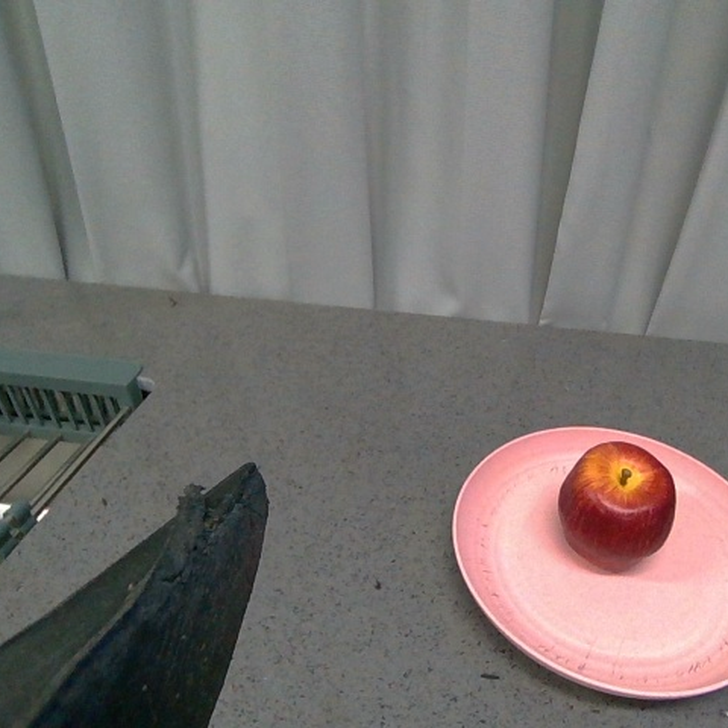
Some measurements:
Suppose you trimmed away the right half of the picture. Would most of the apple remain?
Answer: no
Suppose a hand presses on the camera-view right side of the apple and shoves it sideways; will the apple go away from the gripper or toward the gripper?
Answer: toward the gripper
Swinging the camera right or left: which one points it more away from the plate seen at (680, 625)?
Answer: left
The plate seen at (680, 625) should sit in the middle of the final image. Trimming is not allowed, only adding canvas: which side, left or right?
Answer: right
